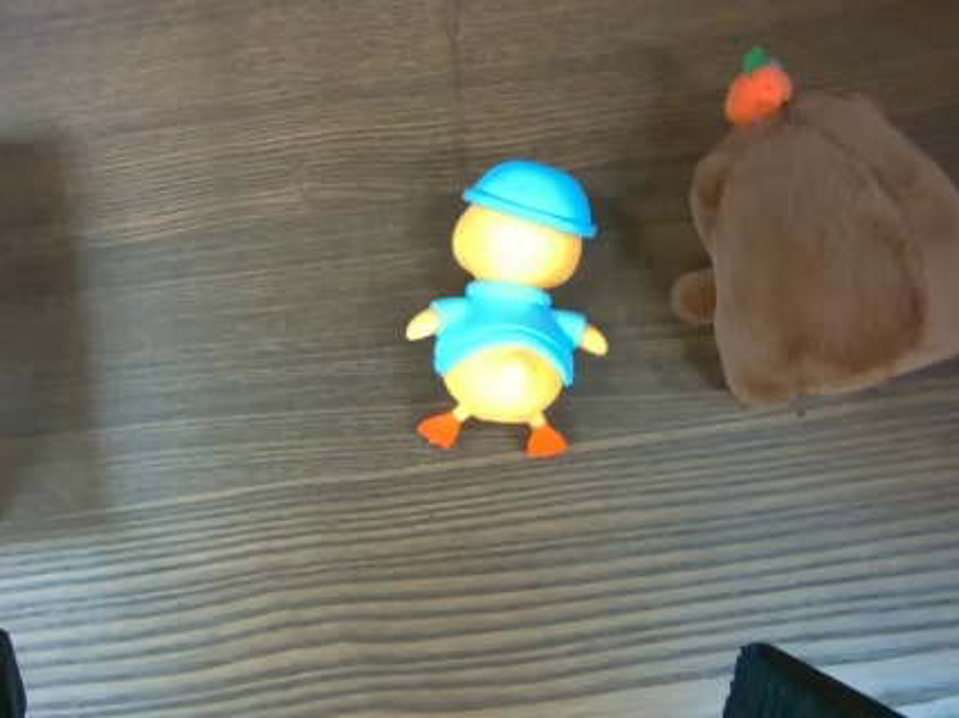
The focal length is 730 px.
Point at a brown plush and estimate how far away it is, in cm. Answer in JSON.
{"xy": [845, 295], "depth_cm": 24.0}
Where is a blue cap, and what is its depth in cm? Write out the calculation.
Pixel: (524, 189)
Endpoints: (483, 176), (589, 209)
Apparent span = sqrt((589 - 483)^2 + (209 - 176)^2) = 111 px
True span ≈ 4.2 cm
Depth = focal length * true span / apparent span = 730 * 4.2 / 111 = 27.6 cm
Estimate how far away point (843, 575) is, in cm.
30.6
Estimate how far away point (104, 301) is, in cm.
32.9
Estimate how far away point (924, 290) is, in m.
0.232
